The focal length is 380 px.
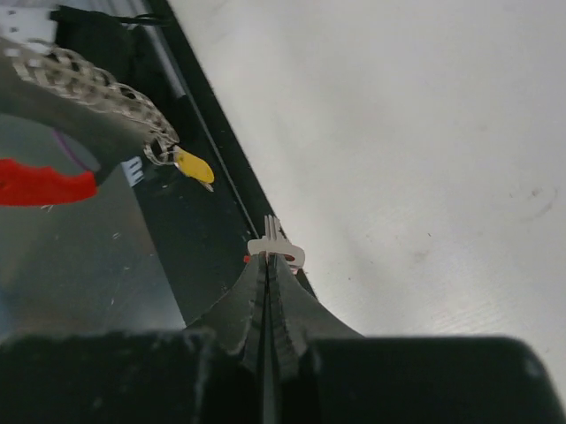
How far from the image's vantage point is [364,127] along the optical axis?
0.415 metres

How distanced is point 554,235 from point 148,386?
411mm

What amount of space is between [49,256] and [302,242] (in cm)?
38.8

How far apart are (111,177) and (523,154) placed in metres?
0.492

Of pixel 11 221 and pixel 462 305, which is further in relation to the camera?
pixel 11 221

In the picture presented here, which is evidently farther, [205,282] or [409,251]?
[205,282]

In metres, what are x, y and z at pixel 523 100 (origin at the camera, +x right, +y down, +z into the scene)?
(0.228, -0.106, 0.368)

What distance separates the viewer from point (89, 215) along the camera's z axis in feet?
1.742

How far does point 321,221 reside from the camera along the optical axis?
422mm

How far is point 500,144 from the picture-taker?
37.1cm

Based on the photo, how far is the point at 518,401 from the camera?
0.030m

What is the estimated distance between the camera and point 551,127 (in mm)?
359

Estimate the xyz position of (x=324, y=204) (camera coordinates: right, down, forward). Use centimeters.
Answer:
(4.5, -0.8, 42.3)

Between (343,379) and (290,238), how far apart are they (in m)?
0.401

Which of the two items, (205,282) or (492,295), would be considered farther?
(205,282)

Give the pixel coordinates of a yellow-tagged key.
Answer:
(192, 166)

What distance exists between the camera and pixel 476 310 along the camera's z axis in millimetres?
366

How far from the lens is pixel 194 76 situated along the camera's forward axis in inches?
19.58
